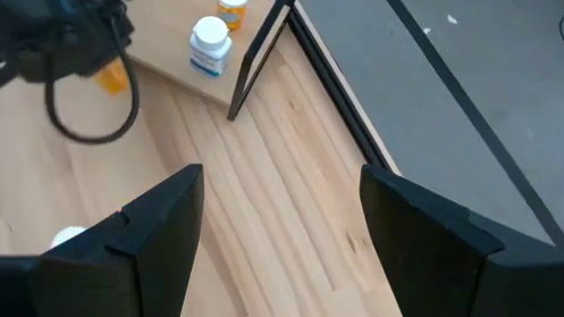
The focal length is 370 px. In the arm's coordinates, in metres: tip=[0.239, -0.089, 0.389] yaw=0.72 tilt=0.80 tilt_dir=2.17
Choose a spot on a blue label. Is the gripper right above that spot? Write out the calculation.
Blue label: at (205, 64)
Spot straight below the gripper: (218, 258)
Gap right in the picture ≈ -0.030 m
Gap up in the picture ≈ 0.238 m
Picture right, in the arm's axes = (cos(yaw), sin(yaw)) = (cos(0.72), sin(0.72)) = (0.752, 0.659)
Picture up, in the arm's axes = (-sin(yaw), cos(yaw)) = (-0.659, 0.752)
Move = gap right × picture right + gap up × picture up = -0.030 × (0.752, 0.659) + 0.238 × (-0.659, 0.752) = (-0.179, 0.159) m
Target = tip + move = (0.239, -0.089) + (-0.179, 0.159) = (0.060, 0.070) m
Length of the move = √((-0.179)² + 0.159²) = 0.239 m
Lined up (within 0.02 m)? 0.239 ≥ 0.02, so no
